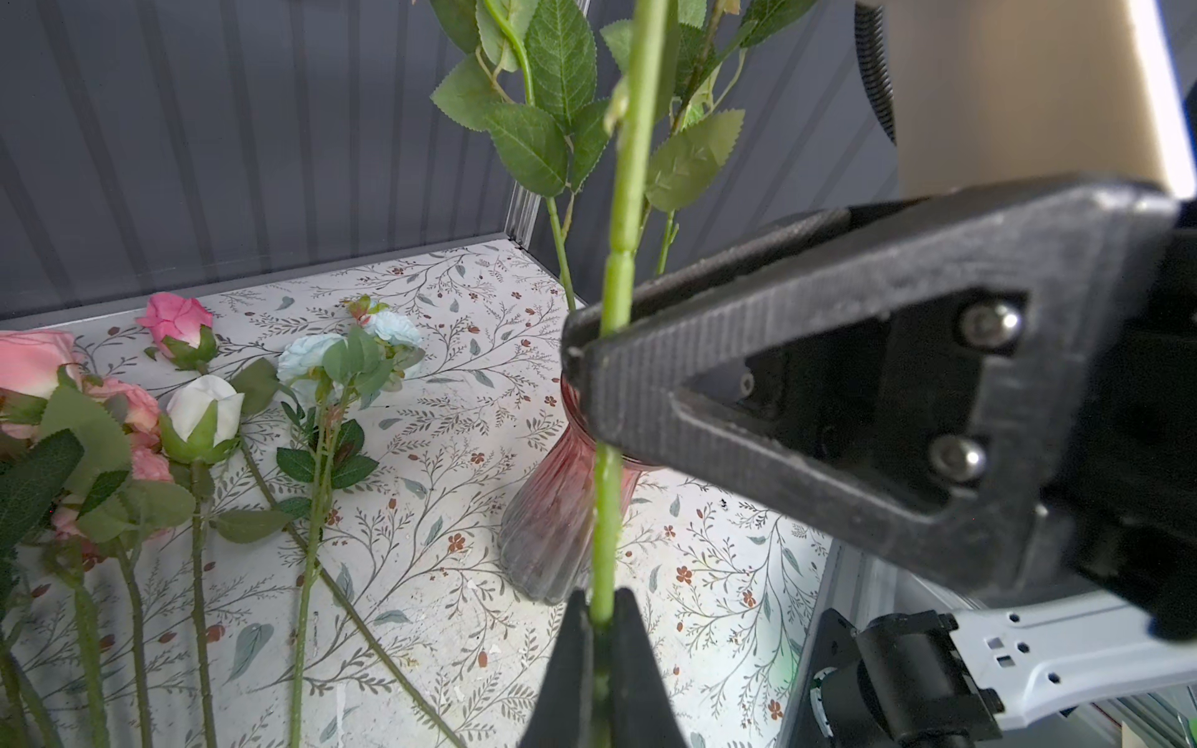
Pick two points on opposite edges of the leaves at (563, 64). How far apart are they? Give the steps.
Real size ≈ 3.3 cm
Edges: (533, 70), (595, 59)
Size in pixels = sqrt((595 - 533)^2 + (70 - 59)^2) = 63 px
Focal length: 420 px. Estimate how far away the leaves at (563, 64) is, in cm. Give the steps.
Depth = focal length * real size / size in pixels = 420 * 3.3 / 63 = 22.0 cm
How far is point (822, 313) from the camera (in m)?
0.065
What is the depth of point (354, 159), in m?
0.546
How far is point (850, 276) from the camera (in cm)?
6.3
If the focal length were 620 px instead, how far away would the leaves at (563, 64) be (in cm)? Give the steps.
Depth = focal length * real size / size in pixels = 620 * 3.3 / 63 = 32.5 cm
